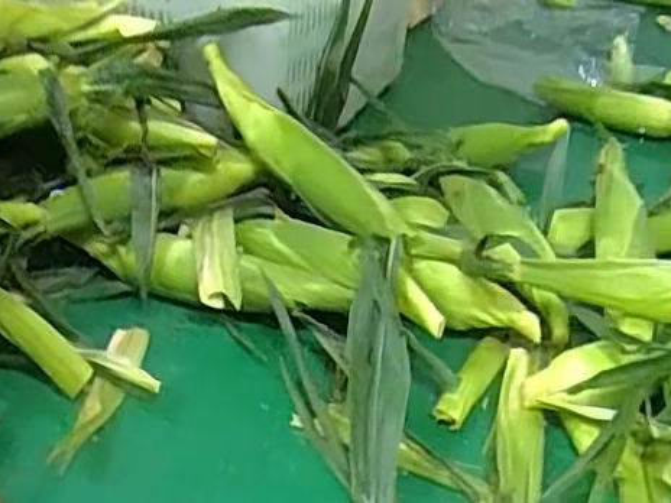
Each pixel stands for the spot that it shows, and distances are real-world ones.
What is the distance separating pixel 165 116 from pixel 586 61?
2.411 ft

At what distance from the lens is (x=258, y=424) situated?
0.737m

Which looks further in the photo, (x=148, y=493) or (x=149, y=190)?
(x=149, y=190)

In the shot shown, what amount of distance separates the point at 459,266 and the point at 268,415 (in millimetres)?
216

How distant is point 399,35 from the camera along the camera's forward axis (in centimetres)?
118.9

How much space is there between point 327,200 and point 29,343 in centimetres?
28.7

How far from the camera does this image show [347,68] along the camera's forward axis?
38.19 inches

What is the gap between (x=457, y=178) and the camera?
2.870 ft

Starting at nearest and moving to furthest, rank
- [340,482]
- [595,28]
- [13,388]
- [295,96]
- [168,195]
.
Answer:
[340,482] < [13,388] < [168,195] < [295,96] < [595,28]

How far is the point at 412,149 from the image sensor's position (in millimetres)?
939

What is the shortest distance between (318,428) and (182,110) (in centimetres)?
32.6

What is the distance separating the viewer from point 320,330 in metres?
0.772

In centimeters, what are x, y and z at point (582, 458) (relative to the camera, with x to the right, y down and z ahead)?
(18.9, 15.9, 67.0)

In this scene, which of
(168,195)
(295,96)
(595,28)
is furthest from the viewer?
(595,28)

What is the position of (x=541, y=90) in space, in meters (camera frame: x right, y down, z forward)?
(0.282, -0.220, 1.198)

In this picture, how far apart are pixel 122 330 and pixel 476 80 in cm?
68.1

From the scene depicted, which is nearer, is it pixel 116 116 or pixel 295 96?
pixel 116 116

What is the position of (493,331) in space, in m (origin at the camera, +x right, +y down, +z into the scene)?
(0.143, 0.072, 0.791)

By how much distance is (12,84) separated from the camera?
0.783m

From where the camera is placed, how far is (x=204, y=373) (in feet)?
2.542

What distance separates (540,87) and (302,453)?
2.290ft

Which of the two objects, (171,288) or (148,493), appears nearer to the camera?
(148,493)

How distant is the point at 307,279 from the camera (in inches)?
31.08
